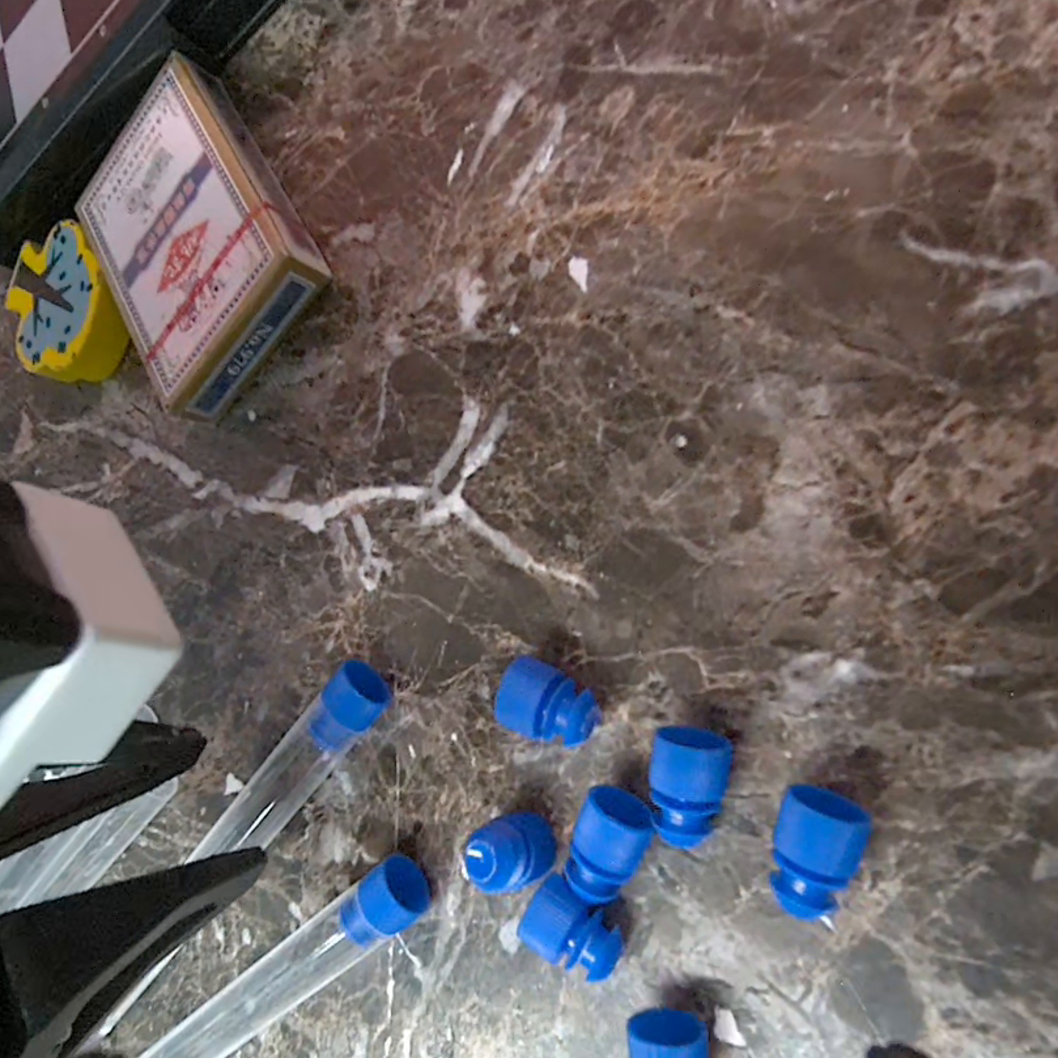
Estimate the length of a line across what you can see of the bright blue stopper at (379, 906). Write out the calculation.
Actual size ≈ 2.3 cm
Endpoints: (346, 935), (422, 871)
Size in pixels = √((422 - 346)² + (935 - 871)²) = 99 px
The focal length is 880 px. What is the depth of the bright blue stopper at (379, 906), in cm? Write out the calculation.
Depth = focal length · actual size / size in pixels = 880 · 2.3 / 99 = 20.4 cm
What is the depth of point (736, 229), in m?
0.189
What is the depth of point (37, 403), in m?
0.328
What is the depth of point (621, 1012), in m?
0.191
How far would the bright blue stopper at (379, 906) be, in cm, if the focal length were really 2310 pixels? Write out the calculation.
Depth = focal length · actual size / size in pixels = 2310 · 2.3 / 99 = 53.7 cm
